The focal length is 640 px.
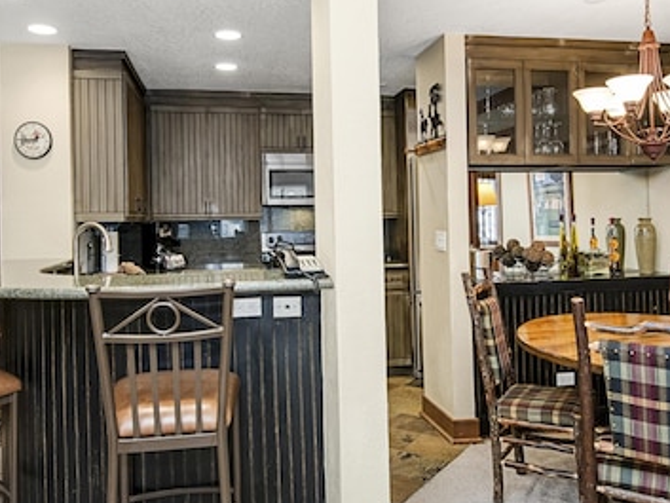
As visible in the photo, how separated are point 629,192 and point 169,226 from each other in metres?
3.71

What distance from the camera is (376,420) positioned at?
7.29 feet

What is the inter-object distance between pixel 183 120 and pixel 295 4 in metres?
2.28

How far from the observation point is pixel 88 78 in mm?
4087

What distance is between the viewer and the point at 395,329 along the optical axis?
5.45 metres

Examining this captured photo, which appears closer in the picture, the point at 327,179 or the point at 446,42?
the point at 327,179

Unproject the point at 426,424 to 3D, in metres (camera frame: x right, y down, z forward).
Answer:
(0.60, 1.14, 4.19)

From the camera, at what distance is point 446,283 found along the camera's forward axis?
3.95 metres

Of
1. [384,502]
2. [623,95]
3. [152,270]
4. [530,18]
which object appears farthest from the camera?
[152,270]

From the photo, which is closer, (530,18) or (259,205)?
(530,18)

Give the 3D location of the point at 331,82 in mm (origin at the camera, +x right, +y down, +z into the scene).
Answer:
(-13, -567, 2205)

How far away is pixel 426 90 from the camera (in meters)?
4.28

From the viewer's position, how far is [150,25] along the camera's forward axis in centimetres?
364

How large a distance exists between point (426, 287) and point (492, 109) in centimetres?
120

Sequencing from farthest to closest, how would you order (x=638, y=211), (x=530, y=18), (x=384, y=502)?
1. (x=638, y=211)
2. (x=530, y=18)
3. (x=384, y=502)

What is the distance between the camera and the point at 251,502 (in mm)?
2425

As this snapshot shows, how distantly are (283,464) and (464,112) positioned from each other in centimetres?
240

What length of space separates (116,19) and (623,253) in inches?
138

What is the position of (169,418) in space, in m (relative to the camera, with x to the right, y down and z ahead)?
(-0.51, 0.52, 1.96)

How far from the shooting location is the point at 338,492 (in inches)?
88.0

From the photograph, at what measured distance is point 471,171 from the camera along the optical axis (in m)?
4.04

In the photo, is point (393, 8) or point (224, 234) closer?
point (393, 8)

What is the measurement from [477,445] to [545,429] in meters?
1.02
